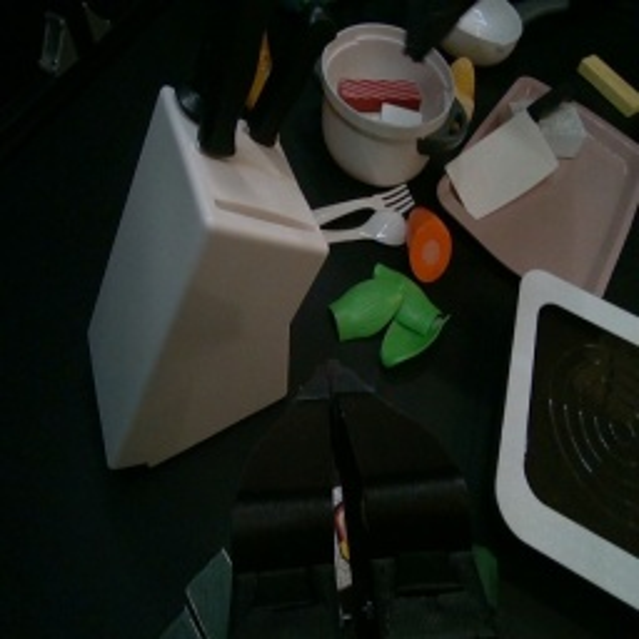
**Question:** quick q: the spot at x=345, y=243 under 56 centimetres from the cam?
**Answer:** Yes

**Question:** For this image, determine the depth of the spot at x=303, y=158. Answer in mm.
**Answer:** 405 millimetres

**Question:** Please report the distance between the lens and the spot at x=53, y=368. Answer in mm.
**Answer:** 287 millimetres

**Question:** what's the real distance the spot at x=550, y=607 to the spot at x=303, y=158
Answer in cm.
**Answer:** 35.0 centimetres

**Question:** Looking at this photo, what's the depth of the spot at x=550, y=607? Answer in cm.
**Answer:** 24.9 centimetres

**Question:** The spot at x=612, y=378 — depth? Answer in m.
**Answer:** 0.279 metres

